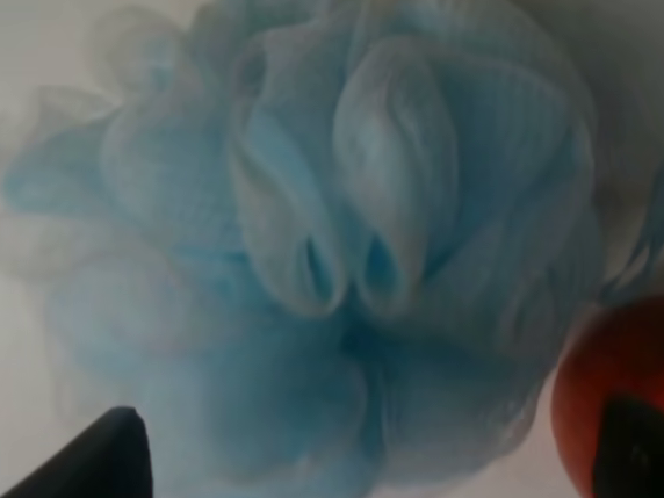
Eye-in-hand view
depth of the surface at (567, 467): 9.4 inches
the surface at (392, 305) camera distance: 6.0 inches
closer to viewer the surface at (384, 254) vs the surface at (27, 233): The surface at (384, 254)
distance from camera to the puff at (348, 239): 5.8 inches
